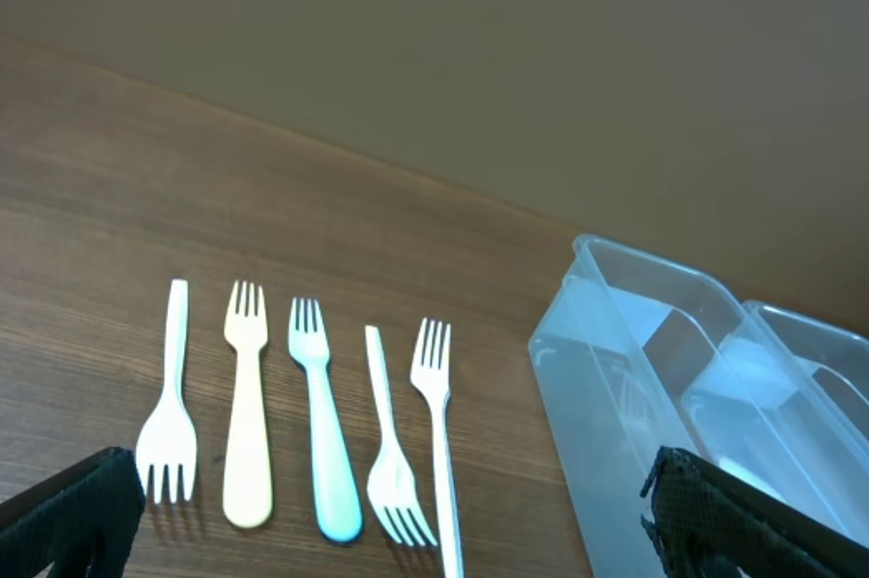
the white plastic fork near 168,432 lateral side = Left
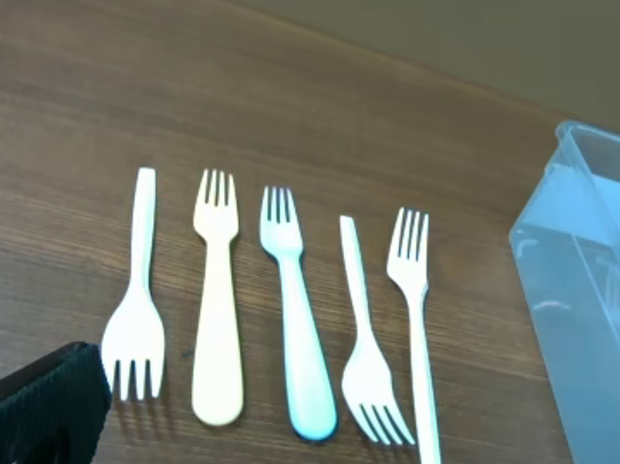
the white plastic fork near 135,326 lateral side = Left
